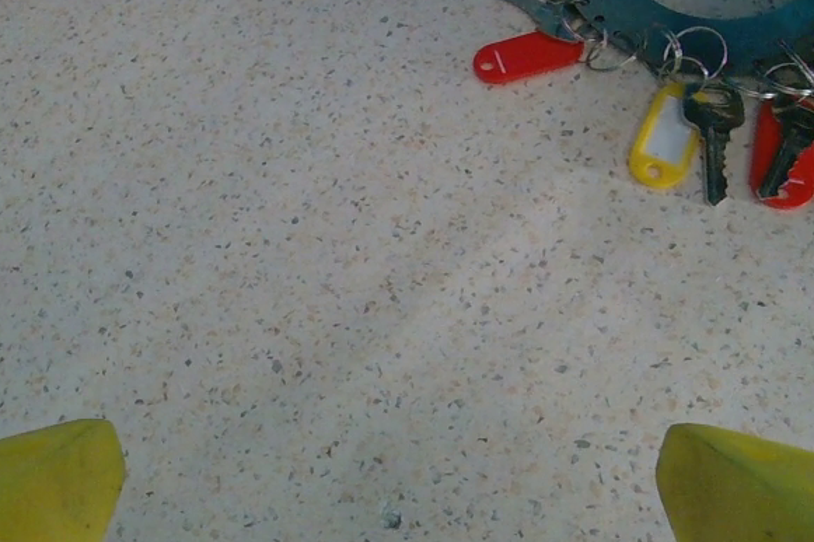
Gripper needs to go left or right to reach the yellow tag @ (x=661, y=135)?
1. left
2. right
2
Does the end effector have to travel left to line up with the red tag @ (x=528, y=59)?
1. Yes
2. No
2
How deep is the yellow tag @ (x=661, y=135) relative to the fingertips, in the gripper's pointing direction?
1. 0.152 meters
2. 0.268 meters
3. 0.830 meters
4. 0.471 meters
1
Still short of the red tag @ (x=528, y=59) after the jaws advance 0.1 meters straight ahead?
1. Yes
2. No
1
